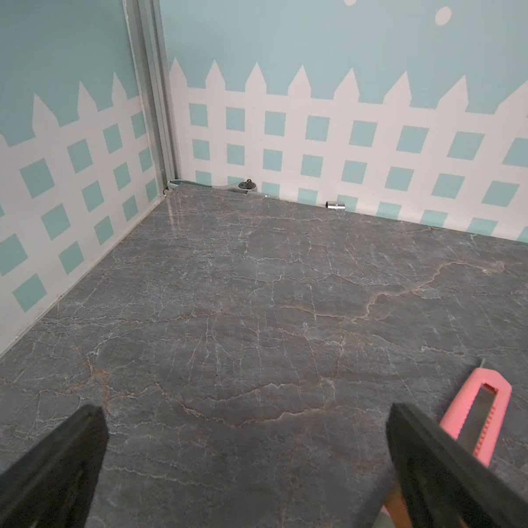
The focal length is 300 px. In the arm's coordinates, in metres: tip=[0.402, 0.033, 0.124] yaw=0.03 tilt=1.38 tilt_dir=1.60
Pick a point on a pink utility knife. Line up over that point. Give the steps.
Pink utility knife: at (478, 412)
Spot straight below the gripper: (241, 527)
Gap right in the image ≈ 0.162 m
Gap up in the image ≈ 0.055 m
Image right, in the arm's axes = (cos(yaw), sin(yaw)) = (cos(0.03), sin(0.03)) = (1.000, 0.030)
Image up, in the arm's axes = (-sin(yaw), cos(yaw)) = (-0.030, 1.000)
Move = gap right · image right + gap up · image up = 0.162 · (1.000, 0.030) + 0.055 · (-0.030, 1.000) = (0.160, 0.060) m
Target = tip + move = (0.402, 0.033) + (0.160, 0.060) = (0.562, 0.093) m
Length of the move = √(0.160² + 0.060²) = 0.171 m
Already lined up (within 0.02 m)? 0.171 ≥ 0.02, so no
